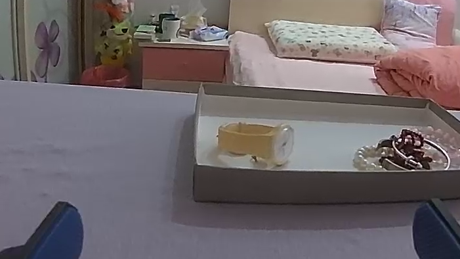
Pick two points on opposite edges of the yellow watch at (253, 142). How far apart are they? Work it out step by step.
Real span ≈ 7.5 cm
Endpoints: (216, 141), (292, 145)
Span in the image = √((292 − 216)² + (145 − 141)²) = 76 px
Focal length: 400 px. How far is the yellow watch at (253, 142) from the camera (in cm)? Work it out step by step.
Depth = focal length × real span / span in the image = 400 × 7.5 / 76 = 39.5 cm
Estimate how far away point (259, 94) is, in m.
0.513
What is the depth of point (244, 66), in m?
1.788
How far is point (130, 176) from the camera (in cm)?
34.8
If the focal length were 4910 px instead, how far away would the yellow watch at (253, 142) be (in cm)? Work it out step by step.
Depth = focal length × real span / span in the image = 4910 × 7.5 / 76 = 484.5 cm
